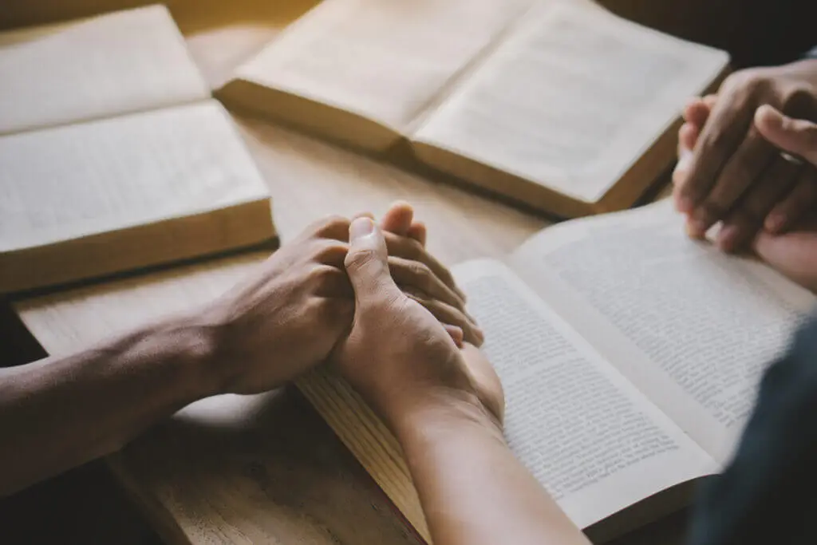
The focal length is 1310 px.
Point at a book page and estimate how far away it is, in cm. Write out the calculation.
Location: (574, 405)
Edges: (458, 266), (647, 496)
Size in the image = sqrt((647 - 458)**2 + (496 - 266)**2) = 298 px
True size ~ 17.0 cm
Distance from the camera = focal length * true size / size in the image = 1310 * 17.0 / 298 = 74.7 cm
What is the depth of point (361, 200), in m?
0.922
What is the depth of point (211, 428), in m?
0.749
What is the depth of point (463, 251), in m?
0.883
